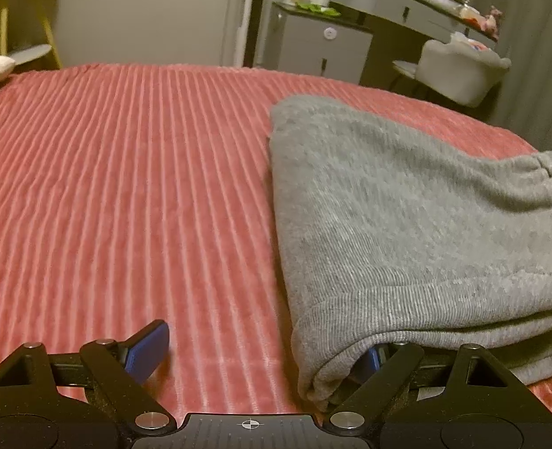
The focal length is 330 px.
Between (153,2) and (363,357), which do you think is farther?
(153,2)

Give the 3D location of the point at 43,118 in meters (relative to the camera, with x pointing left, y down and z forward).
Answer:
(0.296, -0.145, 0.336)

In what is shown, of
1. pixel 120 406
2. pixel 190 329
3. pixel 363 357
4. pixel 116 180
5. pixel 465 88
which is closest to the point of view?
pixel 120 406

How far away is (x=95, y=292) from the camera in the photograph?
0.635 ft

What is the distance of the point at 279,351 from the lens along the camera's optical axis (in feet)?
0.63

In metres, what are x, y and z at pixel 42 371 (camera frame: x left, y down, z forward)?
(0.061, 0.038, 0.065)

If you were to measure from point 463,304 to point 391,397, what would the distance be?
8.5 centimetres

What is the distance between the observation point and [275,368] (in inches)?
7.24

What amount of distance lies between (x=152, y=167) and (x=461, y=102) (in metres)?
1.66

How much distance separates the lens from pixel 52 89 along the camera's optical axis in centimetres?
39.2

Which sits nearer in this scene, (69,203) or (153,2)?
(69,203)

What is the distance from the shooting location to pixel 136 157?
1.020ft

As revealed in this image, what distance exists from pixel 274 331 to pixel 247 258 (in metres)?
0.06

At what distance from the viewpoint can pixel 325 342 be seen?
12.9 centimetres

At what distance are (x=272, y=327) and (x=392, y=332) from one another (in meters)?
0.10

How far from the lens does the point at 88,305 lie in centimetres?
18.5

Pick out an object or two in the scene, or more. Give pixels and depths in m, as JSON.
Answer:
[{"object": "grey cabinet", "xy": [319, 45], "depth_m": 1.408}, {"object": "yellow-legged side table", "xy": [23, 18], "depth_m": 1.222}, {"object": "white chair", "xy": [465, 71], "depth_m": 1.286}, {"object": "red ribbed bedspread", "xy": [107, 200], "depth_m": 0.256}]

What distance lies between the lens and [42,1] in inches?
48.61
